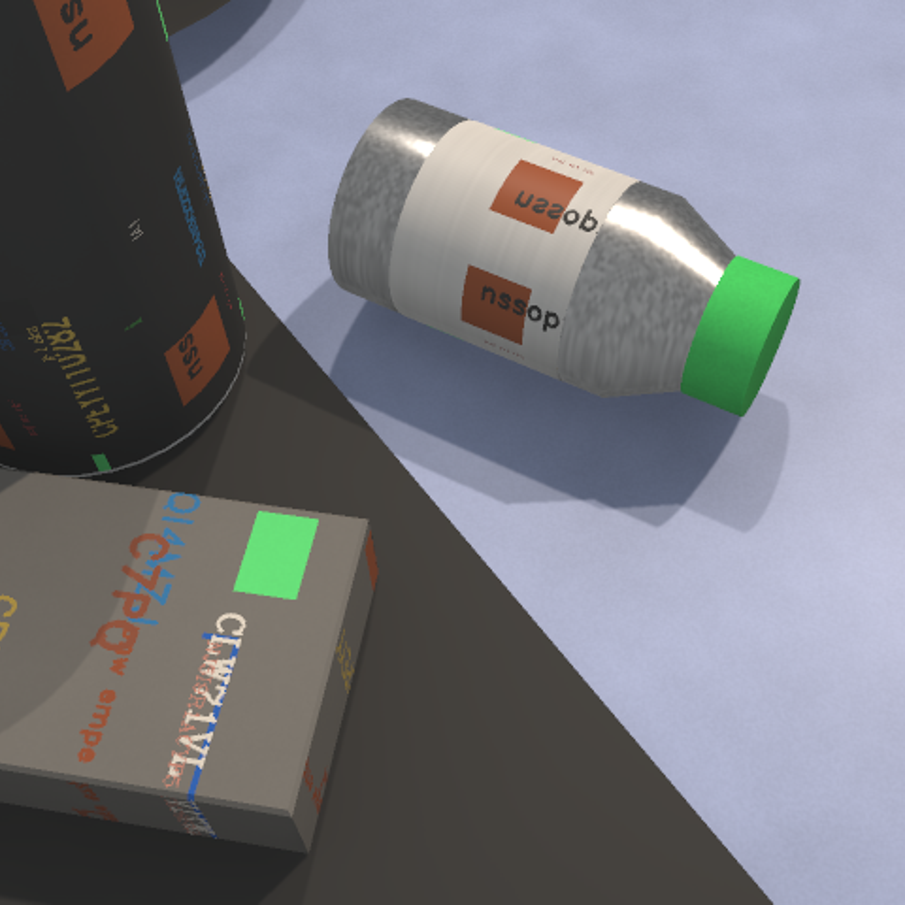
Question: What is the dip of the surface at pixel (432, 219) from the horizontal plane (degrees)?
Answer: 41

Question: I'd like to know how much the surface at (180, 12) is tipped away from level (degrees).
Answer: 22

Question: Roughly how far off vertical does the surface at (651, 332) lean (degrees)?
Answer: 29

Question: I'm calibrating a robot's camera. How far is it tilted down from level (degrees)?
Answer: 56

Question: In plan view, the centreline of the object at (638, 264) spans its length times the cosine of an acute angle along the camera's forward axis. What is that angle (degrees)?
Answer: 58

